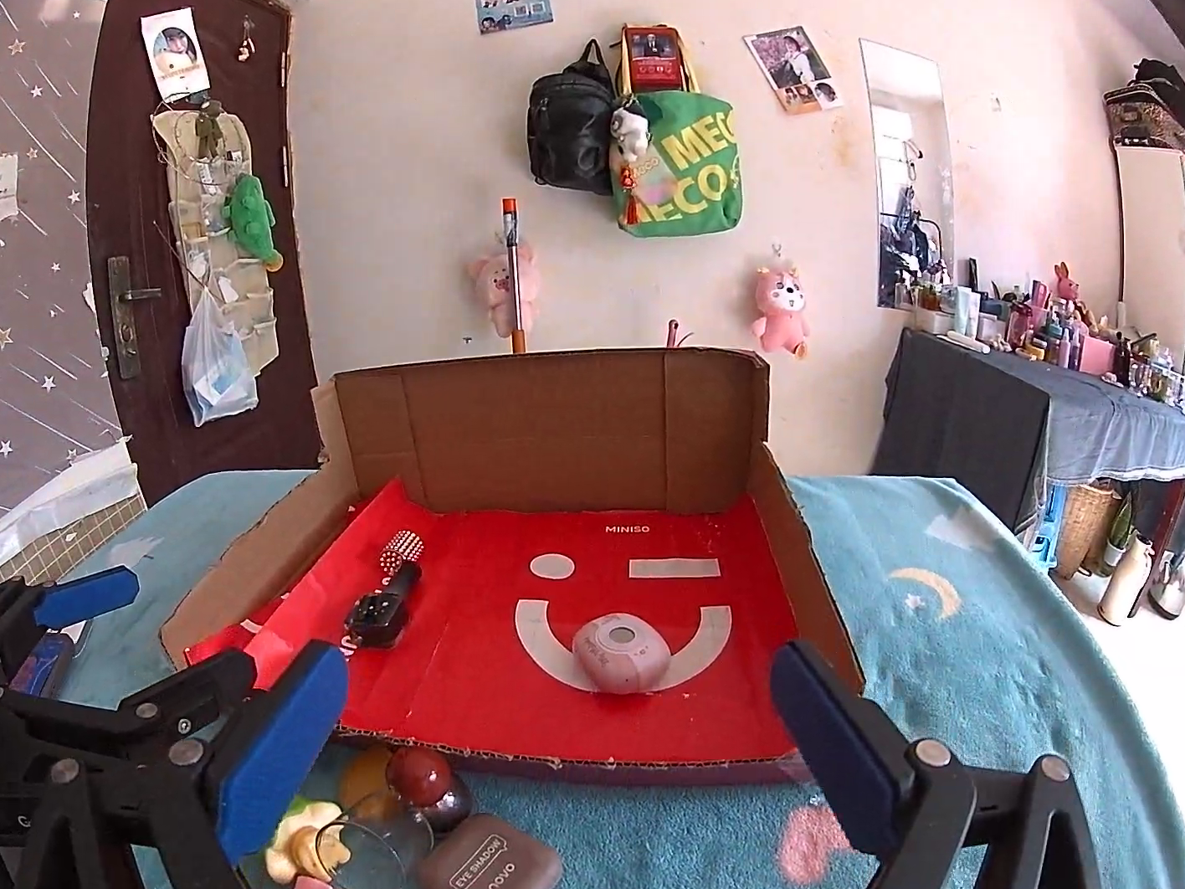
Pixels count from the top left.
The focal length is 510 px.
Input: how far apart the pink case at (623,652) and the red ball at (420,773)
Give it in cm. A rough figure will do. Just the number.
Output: 12
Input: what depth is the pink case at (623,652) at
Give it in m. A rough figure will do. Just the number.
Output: 0.25
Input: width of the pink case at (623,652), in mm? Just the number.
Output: 47
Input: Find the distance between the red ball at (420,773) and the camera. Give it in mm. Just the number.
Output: 172
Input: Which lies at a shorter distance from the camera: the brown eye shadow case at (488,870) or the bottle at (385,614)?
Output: brown eye shadow case
